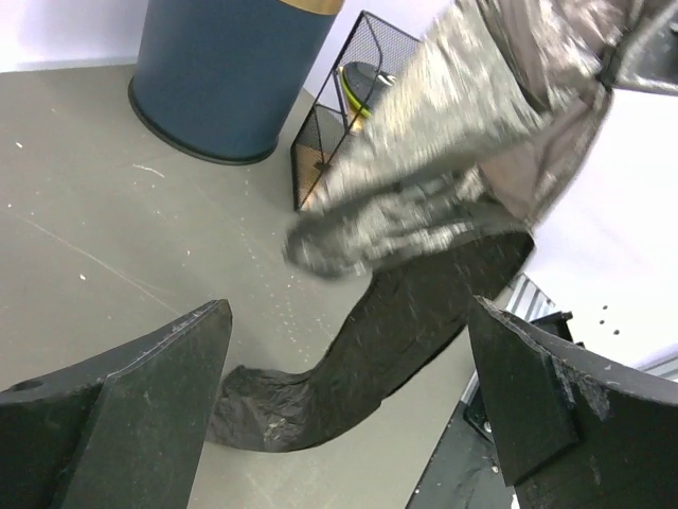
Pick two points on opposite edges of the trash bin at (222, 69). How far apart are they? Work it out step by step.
Real span ≈ 24.4 cm
Opposite edges: (130, 82), (303, 82)
Span in the image = 303 - 130 = 173 px
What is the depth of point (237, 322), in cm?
47.0
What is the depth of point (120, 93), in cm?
58.9
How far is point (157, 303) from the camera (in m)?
0.435
